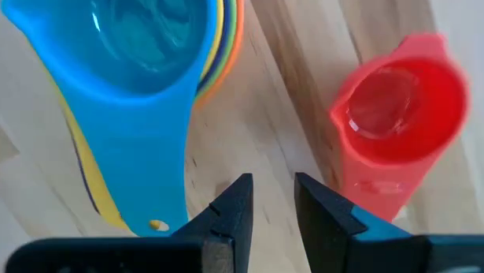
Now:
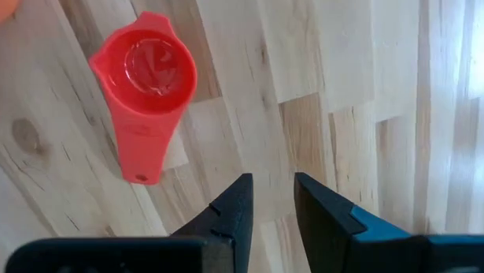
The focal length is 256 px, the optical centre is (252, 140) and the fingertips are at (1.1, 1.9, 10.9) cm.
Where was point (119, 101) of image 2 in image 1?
[354, 151]
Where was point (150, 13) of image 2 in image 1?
[421, 36]
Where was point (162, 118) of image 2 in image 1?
[408, 167]
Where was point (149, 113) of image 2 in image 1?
[385, 163]
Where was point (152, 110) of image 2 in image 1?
[389, 159]
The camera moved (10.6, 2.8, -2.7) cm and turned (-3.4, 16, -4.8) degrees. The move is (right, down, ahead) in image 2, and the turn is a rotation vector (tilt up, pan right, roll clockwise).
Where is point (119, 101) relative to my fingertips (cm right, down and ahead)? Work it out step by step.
Same point in image 1: (354, 151)
Lens distortion: small
With the camera's turn undone = (354, 151) rotated by (3.4, -16, 4.8) degrees = (277, 141)
Disparity in x = 277 − 119 = 158 px
Pixels from centre = 277 − 252 = 25 px
Depth = (focal length × move right − pixels from centre × move ahead) ÷ disparity = (256 × 10.6 − 25 × (-2.7)) ÷ 158 = (2713.6 − (-67.5)) ÷ 158 = 2781.1 ÷ 158 = 17.6 cm
Right of the camera ≈ -9.3 cm
Down from the camera ≈ -2.7 cm
From the fingertips = (right, down, depth) − fingertips = (-9.3, -2.7, 17.6) − (1.1, 1.9, 10.9) = (-10.4, -4.6, 6.7) cm
Between the fingers? no
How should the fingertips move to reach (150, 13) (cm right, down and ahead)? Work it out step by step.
Same point in image 1: (421, 36)
Lens distortion: small
With the camera's turn undone = (421, 36) rotated by (3.4, -16, 4.8) degrees = (342, 43)
Disparity in x = 342 − 150 = 192 px
Pixels from centre = 342 − 252 = 90 px
Depth = (focal length × move right − pixels from centre × move ahead) ÷ disparity = (256 × 10.6 − 90 × (-2.7)) ÷ 192 = (2713.6 − (-243)) ÷ 192 = 2956.6 ÷ 192 = 15.4 cm
Right of the camera = (x − centre x) × depth ÷ focal length = (150 − 252) × 15.4 ÷ 256 = -6.1 cm
Down from the camera = (y − centre y) × depth ÷ focal length = (13 − 140) × 15.4 ÷ 256 = -7.6 cm
From the fingertips = (right, down, depth) − fingertips = (-6.1, -7.6, 15.4) − (1.1, 1.9, 10.9) = (-7.2, -9.5, 4.5) cm
Between the fingers? no
